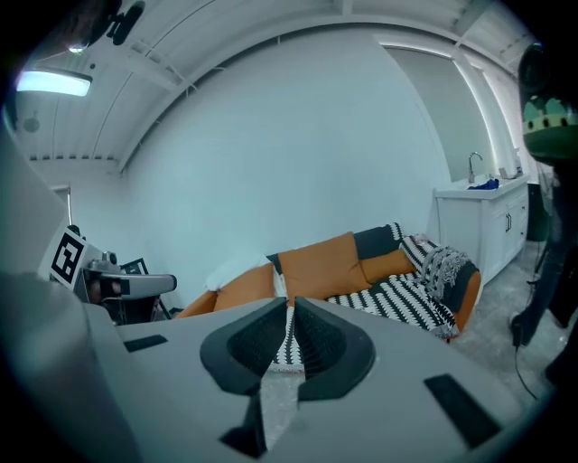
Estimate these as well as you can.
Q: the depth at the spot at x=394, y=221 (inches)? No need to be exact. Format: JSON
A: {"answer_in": 34}
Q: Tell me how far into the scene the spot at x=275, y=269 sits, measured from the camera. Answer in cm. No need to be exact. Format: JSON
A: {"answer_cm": 101}
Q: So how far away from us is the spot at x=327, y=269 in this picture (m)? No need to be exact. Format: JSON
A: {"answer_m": 0.78}
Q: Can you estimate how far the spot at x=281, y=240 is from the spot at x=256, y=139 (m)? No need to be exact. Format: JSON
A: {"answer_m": 0.83}
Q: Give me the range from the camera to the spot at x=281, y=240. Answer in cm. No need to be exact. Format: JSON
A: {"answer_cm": 107}
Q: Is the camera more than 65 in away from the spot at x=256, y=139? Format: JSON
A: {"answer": false}
